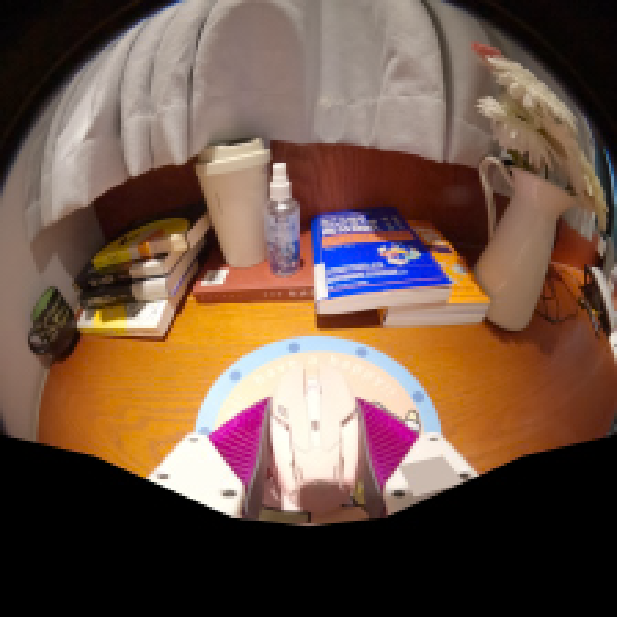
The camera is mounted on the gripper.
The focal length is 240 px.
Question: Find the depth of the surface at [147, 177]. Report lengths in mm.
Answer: Approximately 299 mm.

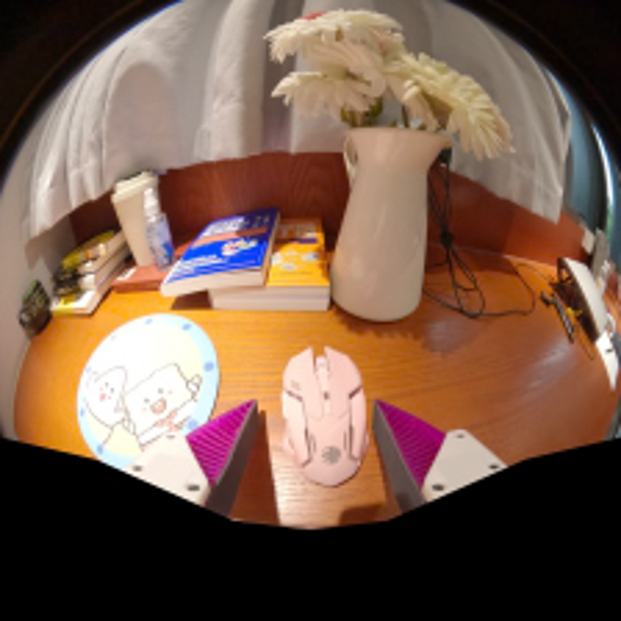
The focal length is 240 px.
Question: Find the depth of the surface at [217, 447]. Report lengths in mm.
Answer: Approximately 94 mm.

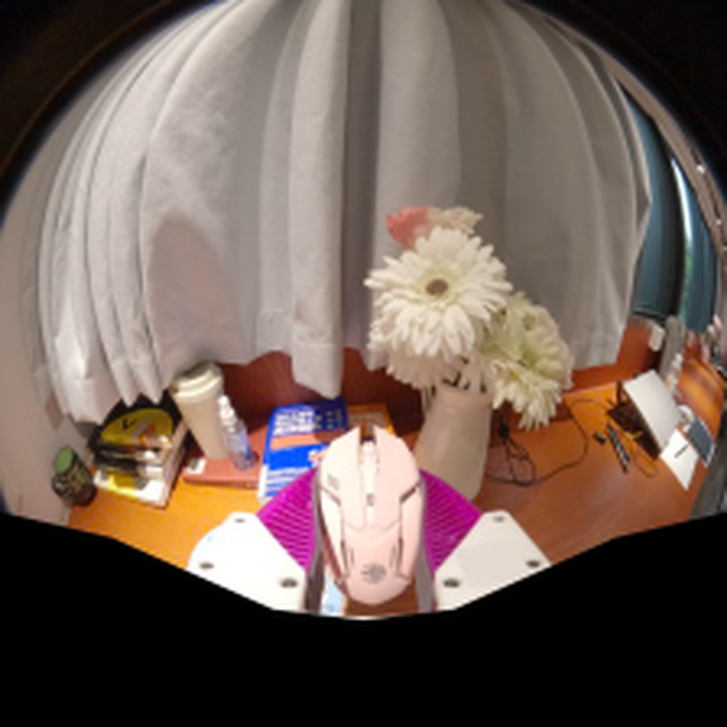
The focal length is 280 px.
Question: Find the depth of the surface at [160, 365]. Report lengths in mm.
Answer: Approximately 305 mm.

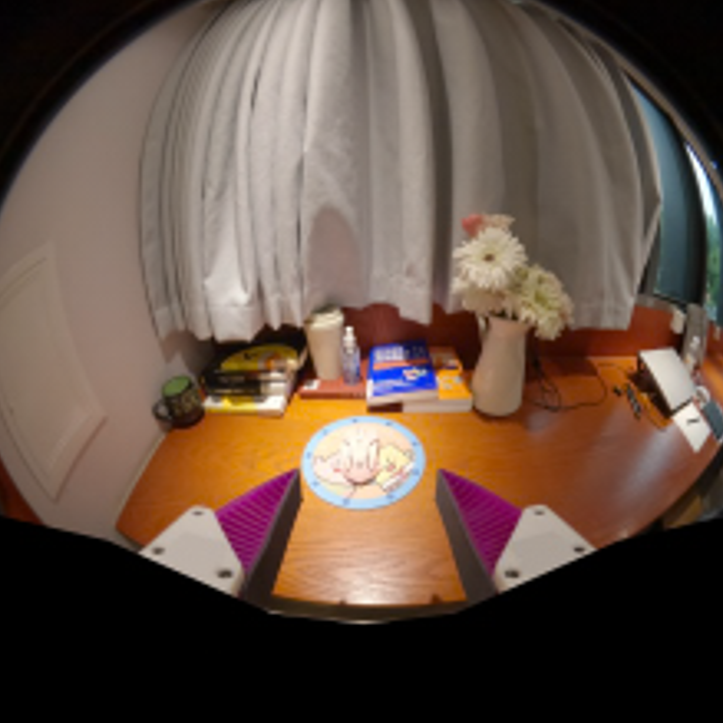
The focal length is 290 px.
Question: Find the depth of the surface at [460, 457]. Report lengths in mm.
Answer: Approximately 479 mm.

